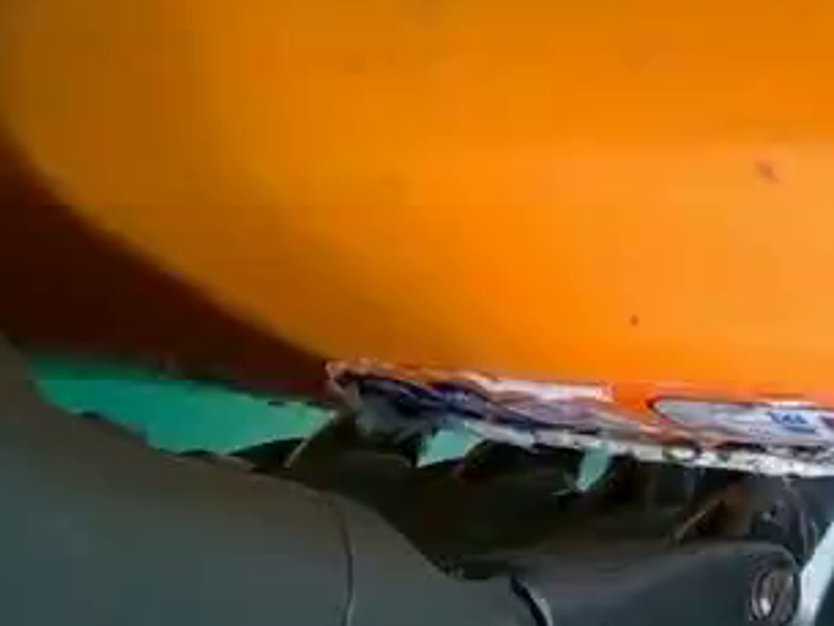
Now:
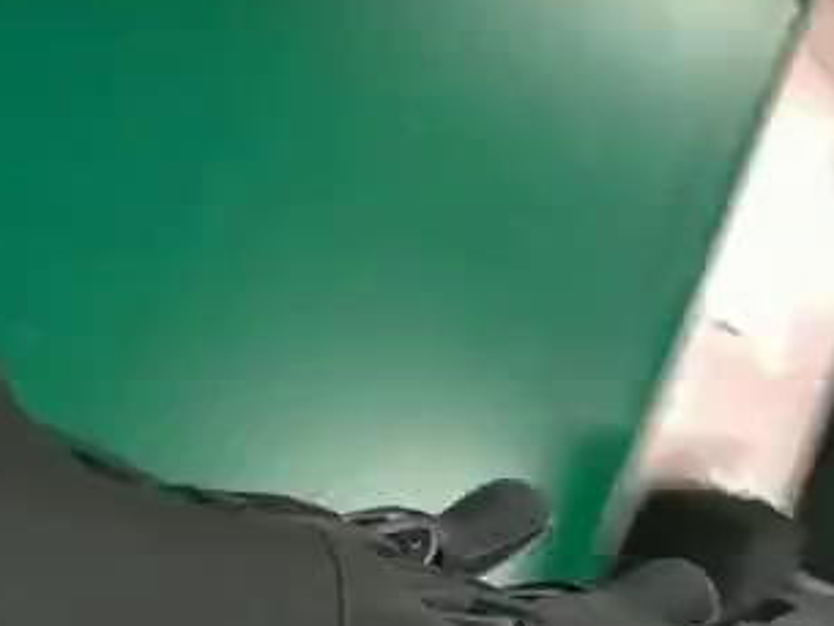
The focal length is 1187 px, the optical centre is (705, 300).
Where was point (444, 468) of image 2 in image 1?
hidden
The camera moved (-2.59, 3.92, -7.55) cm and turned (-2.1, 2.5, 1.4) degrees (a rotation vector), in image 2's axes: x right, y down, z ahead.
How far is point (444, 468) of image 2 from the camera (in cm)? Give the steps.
Match in image 1: hidden, so can't triangulate
Depth: about 59.8 cm
